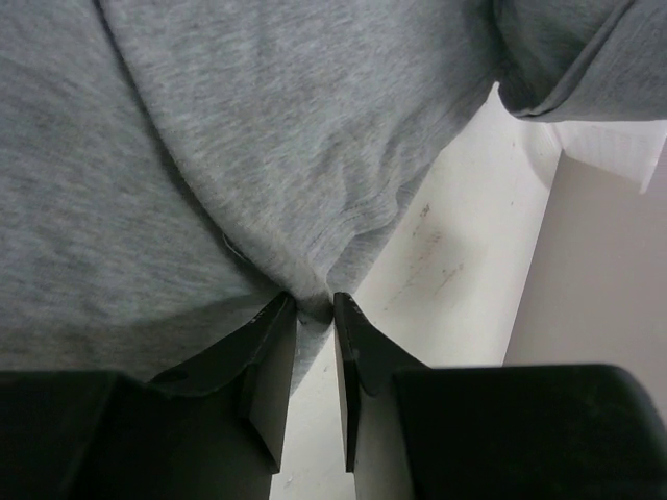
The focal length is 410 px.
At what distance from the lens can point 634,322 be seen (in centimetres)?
53.5

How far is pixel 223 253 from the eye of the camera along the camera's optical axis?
138 millimetres

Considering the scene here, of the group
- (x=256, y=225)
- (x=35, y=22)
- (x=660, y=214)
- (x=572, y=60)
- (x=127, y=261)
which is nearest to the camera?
(x=35, y=22)

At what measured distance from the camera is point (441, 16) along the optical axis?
0.21 m

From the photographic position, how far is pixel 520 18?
0.23 meters

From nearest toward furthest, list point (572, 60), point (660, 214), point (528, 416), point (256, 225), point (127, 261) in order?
1. point (528, 416)
2. point (127, 261)
3. point (256, 225)
4. point (572, 60)
5. point (660, 214)

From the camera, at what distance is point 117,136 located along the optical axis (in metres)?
0.10

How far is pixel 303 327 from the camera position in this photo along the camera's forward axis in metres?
0.17

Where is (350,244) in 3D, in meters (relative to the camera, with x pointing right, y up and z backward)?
(0.012, 0.005, -0.193)

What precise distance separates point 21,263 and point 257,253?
0.07 m

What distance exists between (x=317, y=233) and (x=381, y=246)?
0.05 m

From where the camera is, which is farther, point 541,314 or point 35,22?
point 541,314

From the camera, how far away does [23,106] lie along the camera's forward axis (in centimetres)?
8.6

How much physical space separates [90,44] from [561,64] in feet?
0.80

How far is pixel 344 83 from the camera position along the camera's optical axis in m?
0.16

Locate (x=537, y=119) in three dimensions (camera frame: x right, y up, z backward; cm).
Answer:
(13.4, 8.7, -25.5)

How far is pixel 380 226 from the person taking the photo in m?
0.20

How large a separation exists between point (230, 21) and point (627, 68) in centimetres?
18.9

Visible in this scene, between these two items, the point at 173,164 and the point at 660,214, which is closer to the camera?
the point at 173,164

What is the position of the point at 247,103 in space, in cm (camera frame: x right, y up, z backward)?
(-2.5, 4.9, -13.2)

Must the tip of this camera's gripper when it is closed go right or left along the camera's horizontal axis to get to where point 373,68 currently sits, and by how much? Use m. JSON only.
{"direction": "right", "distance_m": 0.025}

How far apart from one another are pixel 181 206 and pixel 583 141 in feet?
1.62

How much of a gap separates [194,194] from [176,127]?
0.80 inches

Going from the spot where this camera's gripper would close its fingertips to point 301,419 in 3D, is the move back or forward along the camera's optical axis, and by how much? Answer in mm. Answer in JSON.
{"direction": "forward", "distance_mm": 55}

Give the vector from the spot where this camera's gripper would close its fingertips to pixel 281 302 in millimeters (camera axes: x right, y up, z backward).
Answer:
(-10, 1, 16)

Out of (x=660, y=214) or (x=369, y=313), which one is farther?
(x=660, y=214)

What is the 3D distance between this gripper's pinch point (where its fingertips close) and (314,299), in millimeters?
12
